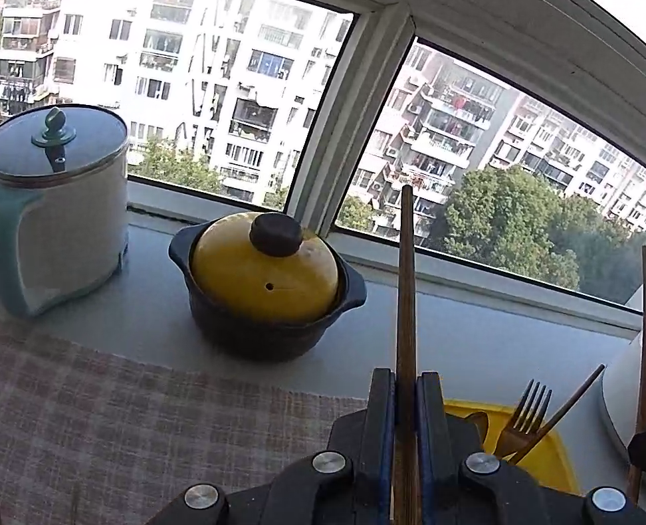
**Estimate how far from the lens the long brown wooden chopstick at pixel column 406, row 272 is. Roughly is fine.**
approximately 0.14 m

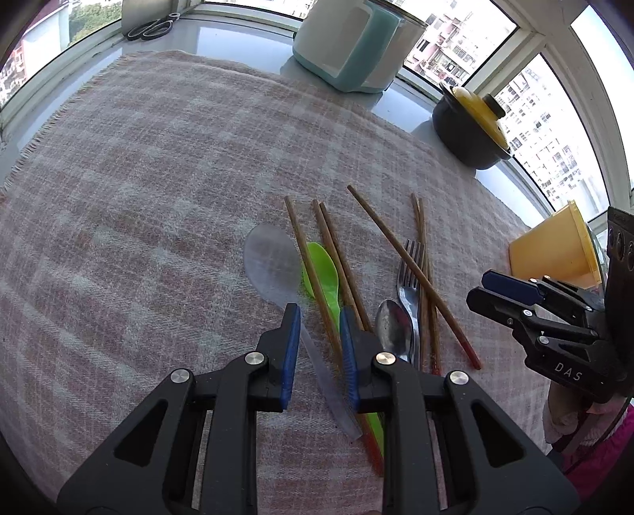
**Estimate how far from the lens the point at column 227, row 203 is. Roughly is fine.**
approximately 0.16 m

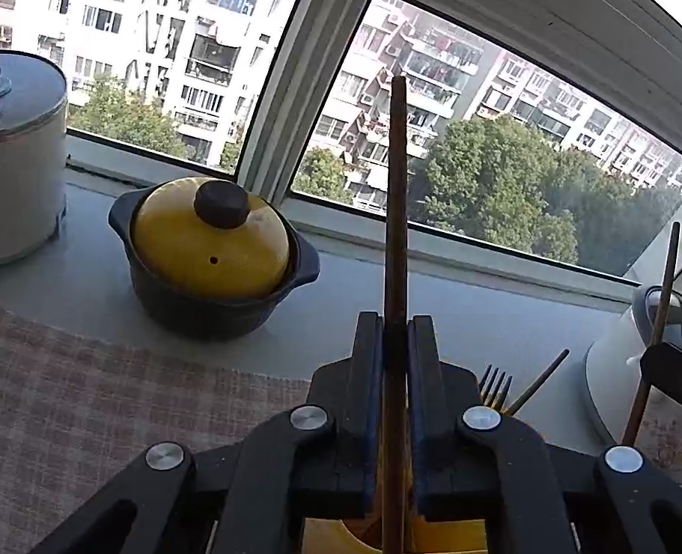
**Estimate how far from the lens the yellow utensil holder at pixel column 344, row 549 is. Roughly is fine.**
approximately 0.20 m

